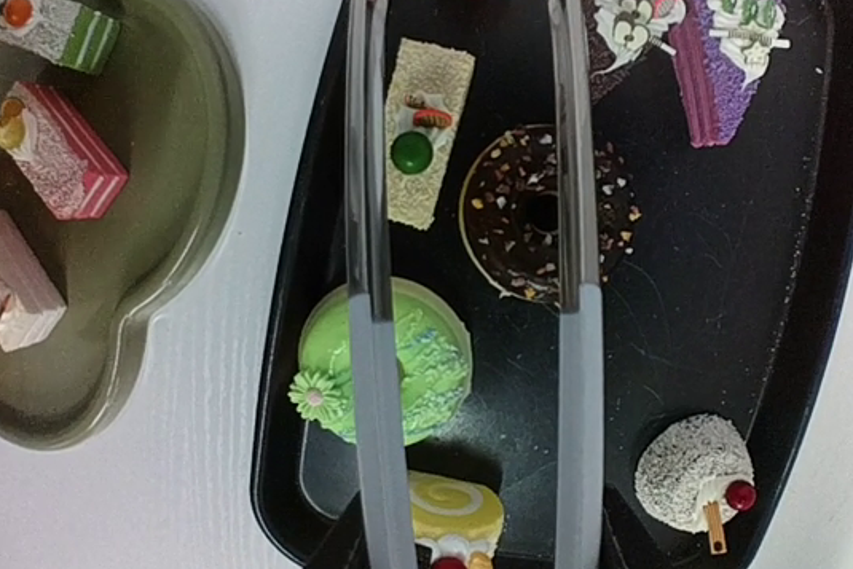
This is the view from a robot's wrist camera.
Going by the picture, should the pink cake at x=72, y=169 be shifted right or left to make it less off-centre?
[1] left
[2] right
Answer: 2
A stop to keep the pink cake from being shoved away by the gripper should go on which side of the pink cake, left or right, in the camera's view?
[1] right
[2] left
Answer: 2
